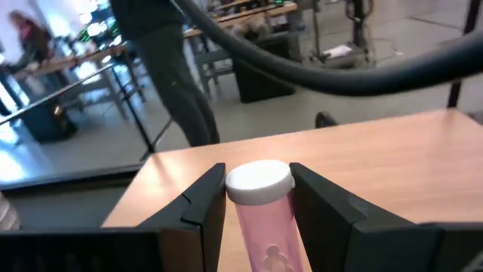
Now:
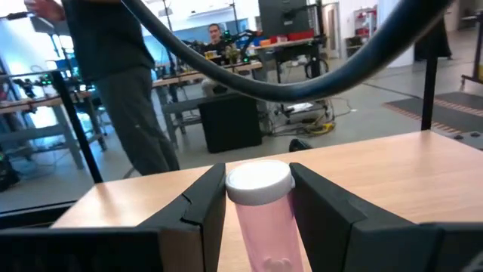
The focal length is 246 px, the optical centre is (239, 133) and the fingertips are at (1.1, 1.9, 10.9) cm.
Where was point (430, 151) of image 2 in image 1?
[451, 134]
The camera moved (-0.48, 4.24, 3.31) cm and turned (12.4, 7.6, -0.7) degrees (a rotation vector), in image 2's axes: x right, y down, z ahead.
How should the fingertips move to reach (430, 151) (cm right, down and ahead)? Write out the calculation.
Same point in image 1: (451, 134)
Lens distortion: small
With the camera's turn undone = (451, 134) rotated by (-12.4, -7.6, 0.7) degrees = (404, 188)
Parallax in y = 188 − 151 = 37 px
Pixels from centre = 188 − 133 = 55 px
Depth = (focal length × move down − pixels from centre × move ahead) / parallax = (246 × 4.24 − 55 × 3.31) / 37 = (1043.04 − 182.05) / 37 = 860.99 / 37 = 23.3 cm
Right of the camera ≈ 18.4 cm
Down from the camera ≈ 1.7 cm
Offset = (right, down, depth) − fingertips = (18.4, 1.7, 23.3) − (1.1, 1.9, 10.9) = (17.3, -0.2, 12.4) cm
Is that point where the fingertips would close? no
